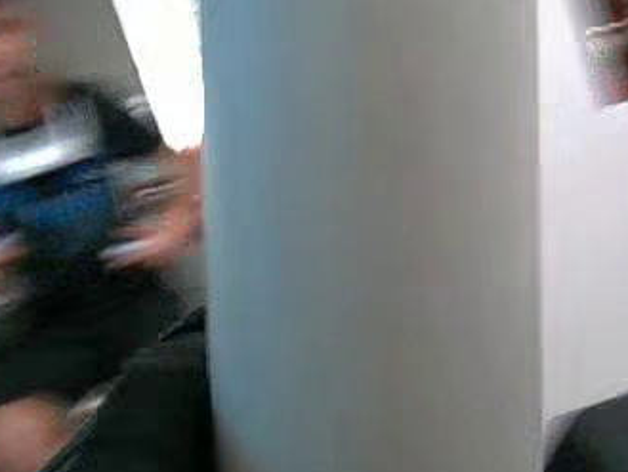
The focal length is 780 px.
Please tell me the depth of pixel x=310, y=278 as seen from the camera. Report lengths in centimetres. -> 6.8 centimeters
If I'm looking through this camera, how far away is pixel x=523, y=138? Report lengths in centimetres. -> 7.1 centimeters
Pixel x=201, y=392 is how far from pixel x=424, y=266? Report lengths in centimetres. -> 2.7 centimeters
